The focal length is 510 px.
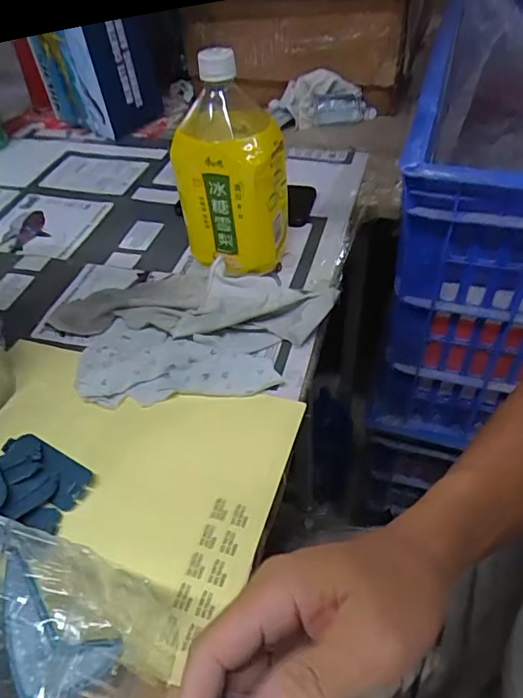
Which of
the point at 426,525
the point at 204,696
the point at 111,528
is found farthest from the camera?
the point at 111,528

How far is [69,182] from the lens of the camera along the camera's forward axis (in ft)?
2.23

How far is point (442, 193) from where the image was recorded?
47.8cm

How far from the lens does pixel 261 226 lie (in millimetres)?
489

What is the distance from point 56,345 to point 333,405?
26.02 inches

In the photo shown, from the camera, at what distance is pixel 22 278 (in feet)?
1.82

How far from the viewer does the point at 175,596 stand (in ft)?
1.03

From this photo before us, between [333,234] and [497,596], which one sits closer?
[497,596]

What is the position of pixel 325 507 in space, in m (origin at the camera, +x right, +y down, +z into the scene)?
(0.145, 0.357, 1.141)

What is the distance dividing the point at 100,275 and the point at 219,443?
0.26 meters

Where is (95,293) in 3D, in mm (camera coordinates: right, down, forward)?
(-175, -58, 532)

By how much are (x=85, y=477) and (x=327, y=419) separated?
702 mm

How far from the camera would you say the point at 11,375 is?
1.480ft

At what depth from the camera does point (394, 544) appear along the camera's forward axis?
0.25 metres

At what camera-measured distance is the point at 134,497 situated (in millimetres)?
372

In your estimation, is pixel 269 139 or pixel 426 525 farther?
pixel 269 139

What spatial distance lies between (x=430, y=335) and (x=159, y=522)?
420mm

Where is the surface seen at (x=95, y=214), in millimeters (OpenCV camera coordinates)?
(-208, -168, 634)

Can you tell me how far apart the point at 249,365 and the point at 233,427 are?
5.8 centimetres

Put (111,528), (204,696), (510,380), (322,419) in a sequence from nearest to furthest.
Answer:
(204,696) → (111,528) → (510,380) → (322,419)

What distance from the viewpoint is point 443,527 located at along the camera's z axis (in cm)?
26.8

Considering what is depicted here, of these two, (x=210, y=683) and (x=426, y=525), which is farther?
(x=426, y=525)

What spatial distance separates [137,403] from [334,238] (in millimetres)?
290
